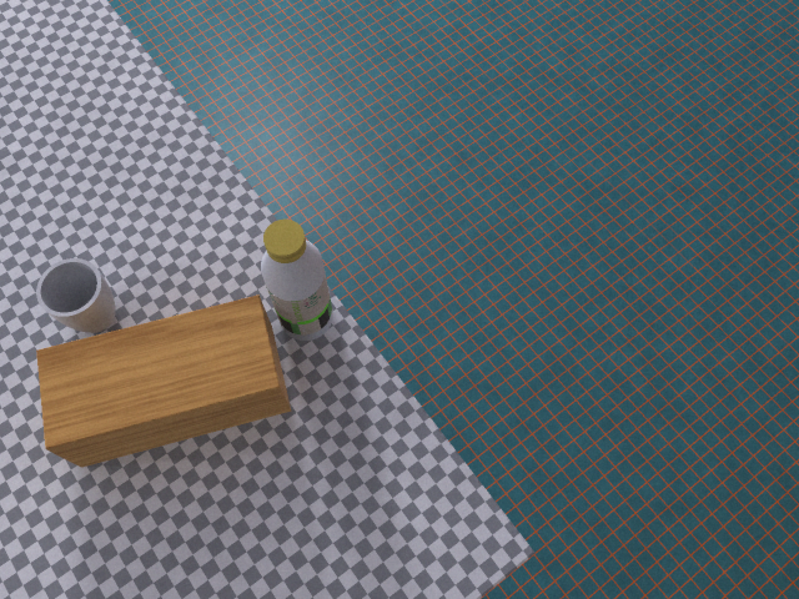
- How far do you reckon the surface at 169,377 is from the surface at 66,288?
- 15.5 centimeters
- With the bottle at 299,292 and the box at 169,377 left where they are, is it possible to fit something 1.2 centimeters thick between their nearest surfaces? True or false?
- False
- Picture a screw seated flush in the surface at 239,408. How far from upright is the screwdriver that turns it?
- 90 deg
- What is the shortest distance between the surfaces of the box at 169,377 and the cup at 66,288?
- 2.8 centimeters
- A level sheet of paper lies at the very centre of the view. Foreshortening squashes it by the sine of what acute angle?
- 66 deg
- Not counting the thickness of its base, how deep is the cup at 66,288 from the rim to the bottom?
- 5.8 centimeters
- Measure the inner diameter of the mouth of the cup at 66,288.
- 4.7 centimeters
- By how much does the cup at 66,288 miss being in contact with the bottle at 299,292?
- 14.1 centimeters
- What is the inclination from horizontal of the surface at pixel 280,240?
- 0 deg
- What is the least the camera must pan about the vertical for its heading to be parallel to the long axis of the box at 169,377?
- 74 deg
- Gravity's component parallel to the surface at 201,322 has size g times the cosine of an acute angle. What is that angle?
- 90 deg
